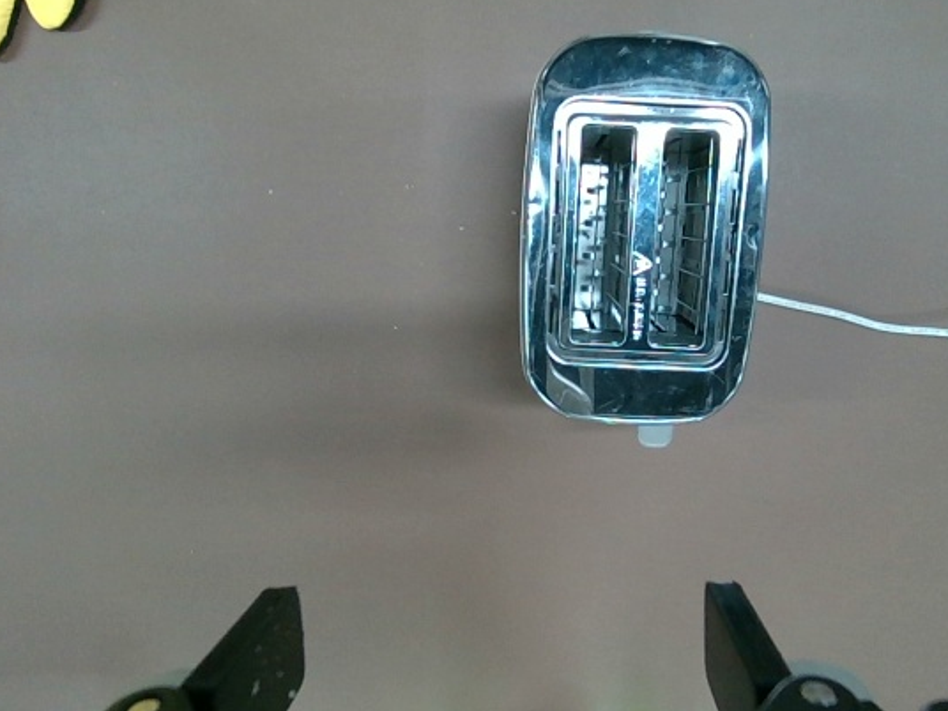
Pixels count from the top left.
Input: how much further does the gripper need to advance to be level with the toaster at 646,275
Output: 28.9 cm
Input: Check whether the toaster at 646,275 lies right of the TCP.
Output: Yep
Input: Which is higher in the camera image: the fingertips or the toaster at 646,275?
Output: The toaster at 646,275
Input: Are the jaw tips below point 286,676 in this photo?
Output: Nope
